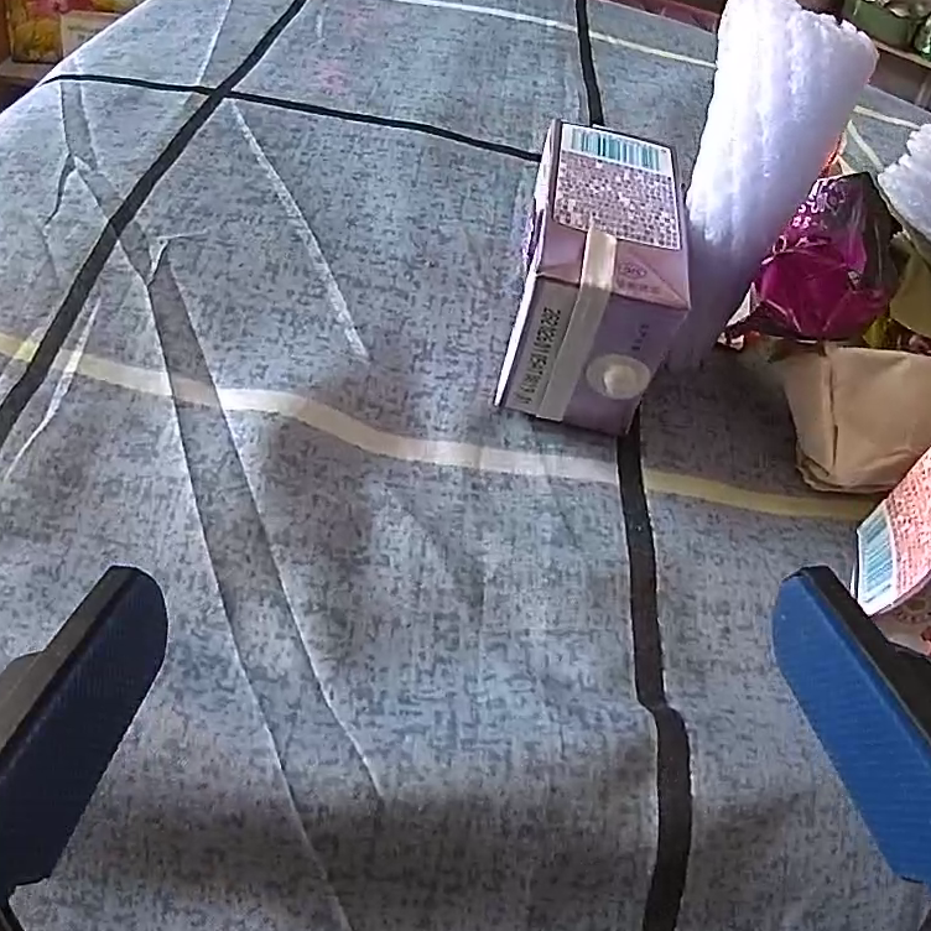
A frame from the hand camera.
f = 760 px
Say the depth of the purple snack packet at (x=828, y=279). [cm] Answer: Maybe 18.1 cm.
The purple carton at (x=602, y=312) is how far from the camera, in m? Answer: The camera is 0.171 m from the purple carton at (x=602, y=312).
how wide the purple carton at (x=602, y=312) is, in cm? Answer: 3.7 cm wide.
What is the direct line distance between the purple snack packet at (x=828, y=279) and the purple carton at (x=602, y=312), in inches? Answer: About 2.5 in.
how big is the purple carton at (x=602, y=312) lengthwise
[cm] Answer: I make the purple carton at (x=602, y=312) about 8.1 cm.
